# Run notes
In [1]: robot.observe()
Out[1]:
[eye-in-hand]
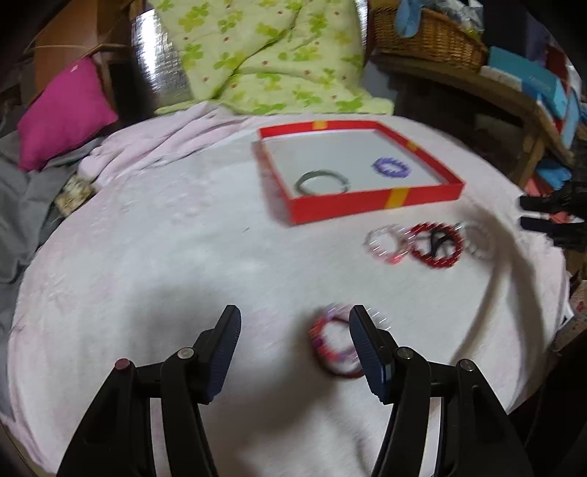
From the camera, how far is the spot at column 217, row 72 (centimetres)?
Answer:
Approx. 59.5 cm
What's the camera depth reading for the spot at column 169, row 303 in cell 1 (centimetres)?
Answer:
Approx. 17.2 cm
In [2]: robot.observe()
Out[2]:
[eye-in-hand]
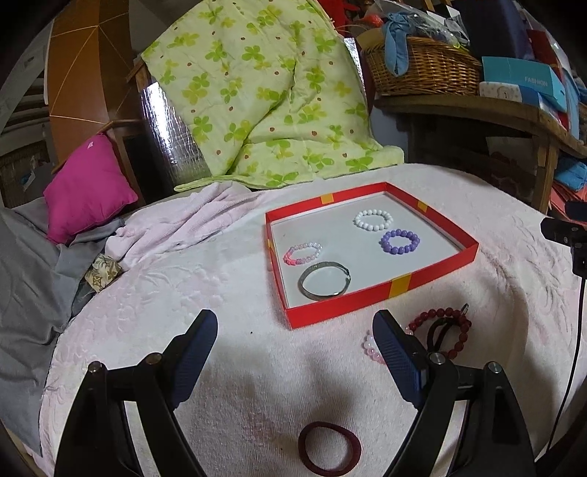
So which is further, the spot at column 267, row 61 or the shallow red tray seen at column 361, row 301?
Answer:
The spot at column 267, row 61
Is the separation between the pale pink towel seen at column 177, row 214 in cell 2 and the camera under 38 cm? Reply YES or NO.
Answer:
NO
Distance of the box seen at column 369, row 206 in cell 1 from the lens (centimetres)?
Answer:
Approx. 23.5 cm
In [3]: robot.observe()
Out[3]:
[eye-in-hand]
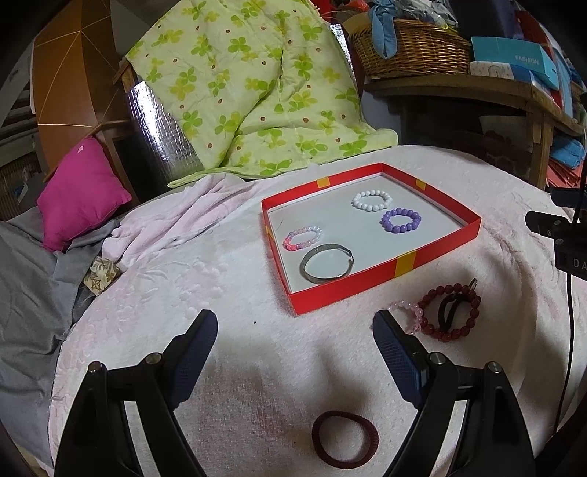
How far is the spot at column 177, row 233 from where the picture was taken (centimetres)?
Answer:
Approx. 49.3 cm
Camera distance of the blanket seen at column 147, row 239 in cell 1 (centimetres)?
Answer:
Approx. 22.7 cm
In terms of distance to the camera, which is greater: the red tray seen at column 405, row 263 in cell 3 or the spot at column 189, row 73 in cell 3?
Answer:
The spot at column 189, row 73 in cell 3
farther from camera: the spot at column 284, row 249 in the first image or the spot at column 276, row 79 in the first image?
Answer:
The spot at column 276, row 79 in the first image
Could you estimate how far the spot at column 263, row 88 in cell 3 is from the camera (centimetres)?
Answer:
Approx. 70.5 cm
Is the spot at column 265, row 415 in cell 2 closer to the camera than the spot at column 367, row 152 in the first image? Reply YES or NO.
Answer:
YES
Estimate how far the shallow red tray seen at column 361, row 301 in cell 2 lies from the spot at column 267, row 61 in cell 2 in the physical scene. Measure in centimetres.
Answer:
Approx. 93.7 cm
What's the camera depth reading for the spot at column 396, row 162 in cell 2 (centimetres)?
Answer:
Approx. 66.2 cm
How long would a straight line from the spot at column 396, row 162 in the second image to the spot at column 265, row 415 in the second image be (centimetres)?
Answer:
Approx. 76.8 cm
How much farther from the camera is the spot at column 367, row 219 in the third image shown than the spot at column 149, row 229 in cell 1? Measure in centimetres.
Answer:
7.9 cm
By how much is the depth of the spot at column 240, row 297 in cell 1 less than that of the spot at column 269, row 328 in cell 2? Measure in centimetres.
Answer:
6.5 cm
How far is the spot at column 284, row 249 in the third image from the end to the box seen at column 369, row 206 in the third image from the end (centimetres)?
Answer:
Approx. 10.7 cm
